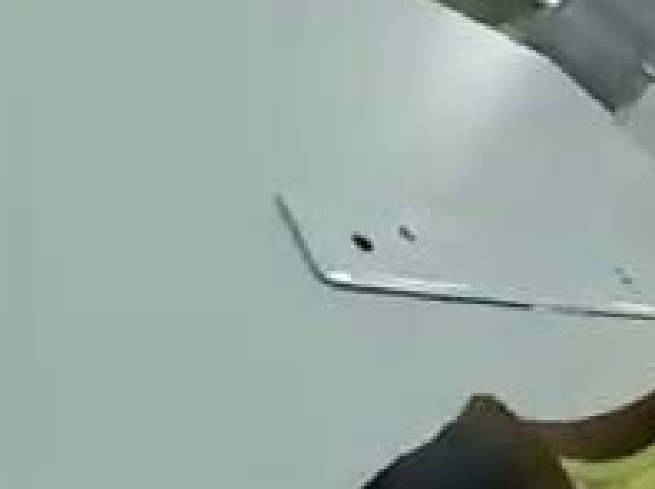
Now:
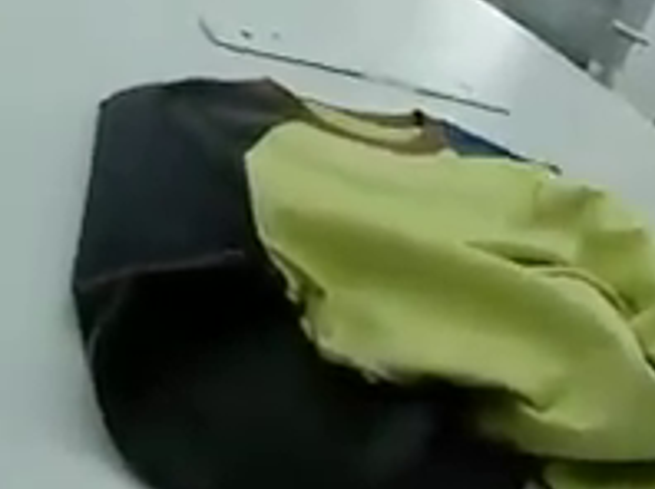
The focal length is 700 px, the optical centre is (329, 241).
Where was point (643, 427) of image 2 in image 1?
out of view
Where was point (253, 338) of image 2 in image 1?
out of view
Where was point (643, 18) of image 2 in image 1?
out of view
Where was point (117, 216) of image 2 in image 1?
out of view
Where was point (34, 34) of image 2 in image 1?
out of view
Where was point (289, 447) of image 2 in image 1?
out of view
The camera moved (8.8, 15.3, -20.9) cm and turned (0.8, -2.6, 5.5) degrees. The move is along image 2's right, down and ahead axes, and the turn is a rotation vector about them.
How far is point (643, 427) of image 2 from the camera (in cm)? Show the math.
Same point in image 1: out of view, so can't triangulate
Depth by eye ≈ 22.6 cm
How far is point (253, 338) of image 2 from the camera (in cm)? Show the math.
Same point in image 1: out of view, so can't triangulate
Depth by eye ≈ 22.4 cm
